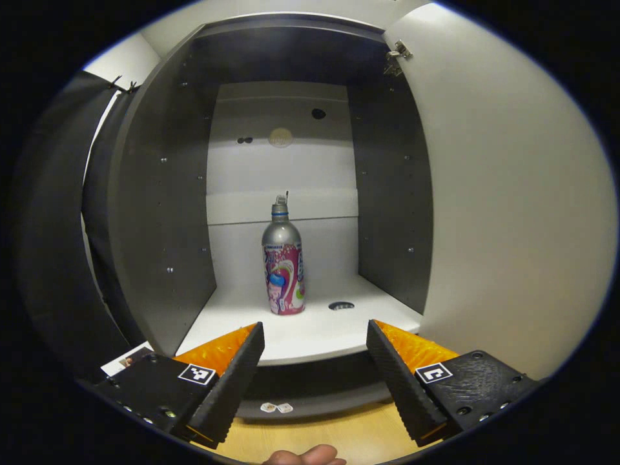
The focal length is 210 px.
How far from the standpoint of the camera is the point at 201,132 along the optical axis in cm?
33.6

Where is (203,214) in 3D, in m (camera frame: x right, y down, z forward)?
(-0.222, -0.044, 0.388)

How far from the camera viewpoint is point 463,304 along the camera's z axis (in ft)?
0.553

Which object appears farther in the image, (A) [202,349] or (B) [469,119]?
(B) [469,119]

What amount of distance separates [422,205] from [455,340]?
208 millimetres

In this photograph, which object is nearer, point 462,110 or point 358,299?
point 462,110

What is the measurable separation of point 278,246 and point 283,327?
0.134 m

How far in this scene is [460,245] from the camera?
181 mm

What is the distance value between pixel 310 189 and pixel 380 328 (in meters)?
0.383

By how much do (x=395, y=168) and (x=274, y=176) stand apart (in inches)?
10.05

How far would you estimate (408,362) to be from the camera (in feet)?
0.257

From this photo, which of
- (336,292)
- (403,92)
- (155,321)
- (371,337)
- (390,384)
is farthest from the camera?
(336,292)

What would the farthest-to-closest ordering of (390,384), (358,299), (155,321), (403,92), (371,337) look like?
(358,299)
(403,92)
(155,321)
(371,337)
(390,384)

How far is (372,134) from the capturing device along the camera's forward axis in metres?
0.371

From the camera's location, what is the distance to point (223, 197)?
0.416 metres

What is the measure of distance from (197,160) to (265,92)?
28.8 centimetres

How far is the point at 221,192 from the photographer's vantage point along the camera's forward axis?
0.415m

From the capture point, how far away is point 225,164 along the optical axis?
41.2cm

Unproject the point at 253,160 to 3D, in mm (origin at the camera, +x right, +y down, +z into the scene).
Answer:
(-127, -183, 426)

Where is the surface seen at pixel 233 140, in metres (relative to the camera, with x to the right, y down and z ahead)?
(-0.178, -0.241, 0.412)

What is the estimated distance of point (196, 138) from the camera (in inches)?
12.44

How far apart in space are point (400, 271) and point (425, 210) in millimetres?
129

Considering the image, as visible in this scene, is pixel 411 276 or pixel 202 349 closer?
pixel 202 349
